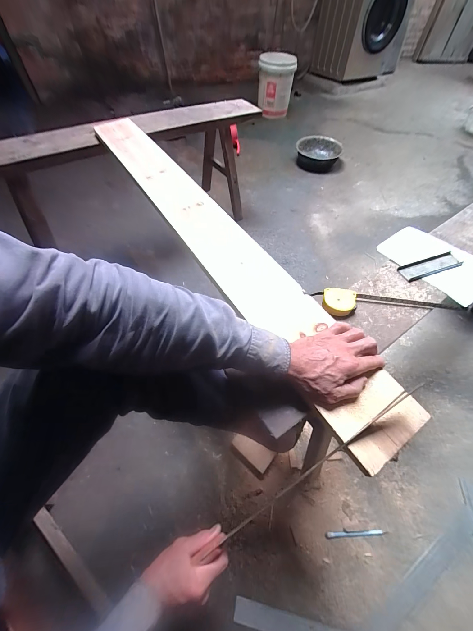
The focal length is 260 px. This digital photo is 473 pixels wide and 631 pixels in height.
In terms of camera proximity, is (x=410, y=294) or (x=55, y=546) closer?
(x=410, y=294)

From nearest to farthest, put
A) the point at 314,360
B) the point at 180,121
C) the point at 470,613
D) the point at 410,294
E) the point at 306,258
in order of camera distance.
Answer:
the point at 314,360, the point at 410,294, the point at 470,613, the point at 180,121, the point at 306,258

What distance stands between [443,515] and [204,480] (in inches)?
25.14

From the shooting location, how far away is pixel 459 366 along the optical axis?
924mm

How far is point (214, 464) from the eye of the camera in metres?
0.75

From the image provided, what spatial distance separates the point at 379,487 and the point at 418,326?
0.63 metres

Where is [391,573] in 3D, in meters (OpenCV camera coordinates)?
(0.374, 0.625, 0.619)

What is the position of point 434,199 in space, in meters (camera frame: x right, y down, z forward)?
(1.264, -0.742, 1.637)

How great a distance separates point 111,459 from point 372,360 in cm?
75.7

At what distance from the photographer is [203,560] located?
1.214ft

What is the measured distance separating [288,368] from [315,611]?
644mm

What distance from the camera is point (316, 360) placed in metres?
0.36

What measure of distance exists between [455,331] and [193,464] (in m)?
1.09

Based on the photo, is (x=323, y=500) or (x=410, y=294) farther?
(x=323, y=500)

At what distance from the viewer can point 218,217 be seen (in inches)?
23.94

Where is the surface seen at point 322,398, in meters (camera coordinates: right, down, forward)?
(0.121, 0.117, 0.359)

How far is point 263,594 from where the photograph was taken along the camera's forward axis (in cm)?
59.6

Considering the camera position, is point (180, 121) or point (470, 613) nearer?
point (470, 613)

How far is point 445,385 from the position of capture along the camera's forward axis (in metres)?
0.88

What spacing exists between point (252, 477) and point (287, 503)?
111 millimetres

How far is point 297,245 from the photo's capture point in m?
1.30

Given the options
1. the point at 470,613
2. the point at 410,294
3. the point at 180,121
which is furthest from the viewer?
the point at 180,121

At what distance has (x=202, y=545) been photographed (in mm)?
391
